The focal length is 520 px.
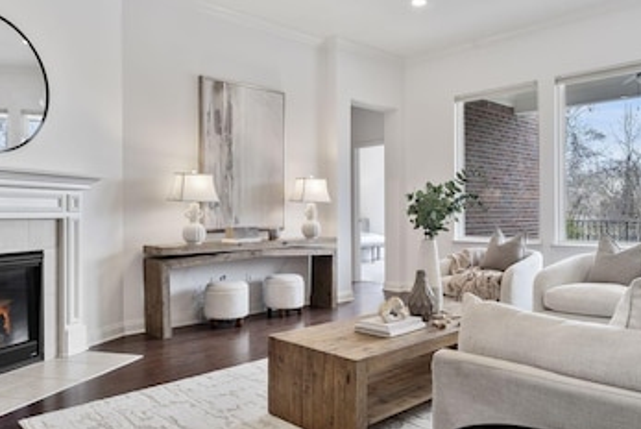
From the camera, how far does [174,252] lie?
4.50 metres

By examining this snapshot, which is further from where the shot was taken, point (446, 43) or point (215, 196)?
point (446, 43)

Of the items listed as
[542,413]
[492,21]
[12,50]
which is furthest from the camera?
[492,21]

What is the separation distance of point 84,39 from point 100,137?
76cm

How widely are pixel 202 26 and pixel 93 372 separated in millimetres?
3335

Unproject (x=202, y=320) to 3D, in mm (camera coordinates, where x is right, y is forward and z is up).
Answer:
(-1127, 5099, -1029)

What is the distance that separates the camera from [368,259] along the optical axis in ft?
31.8

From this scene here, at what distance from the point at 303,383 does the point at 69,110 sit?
2886 millimetres

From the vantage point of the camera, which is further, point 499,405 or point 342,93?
point 342,93

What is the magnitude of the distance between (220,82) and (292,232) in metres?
1.81

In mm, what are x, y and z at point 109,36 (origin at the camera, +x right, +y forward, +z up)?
(-1735, 4451, 1482)

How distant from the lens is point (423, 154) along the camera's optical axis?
6.68 metres

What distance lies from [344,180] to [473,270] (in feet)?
6.98

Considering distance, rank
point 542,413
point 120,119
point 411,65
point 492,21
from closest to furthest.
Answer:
1. point 542,413
2. point 120,119
3. point 492,21
4. point 411,65

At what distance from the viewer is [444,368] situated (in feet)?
4.89

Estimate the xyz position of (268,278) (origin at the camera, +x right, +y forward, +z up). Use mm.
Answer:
(-523, 5451, -666)

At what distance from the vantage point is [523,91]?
19.2 ft

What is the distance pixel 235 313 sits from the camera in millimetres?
4832

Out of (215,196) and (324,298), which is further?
(324,298)

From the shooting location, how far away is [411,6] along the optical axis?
5.14 metres

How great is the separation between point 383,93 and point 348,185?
1376 millimetres

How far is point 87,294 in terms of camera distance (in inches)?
170

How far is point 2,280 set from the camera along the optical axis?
3714 mm
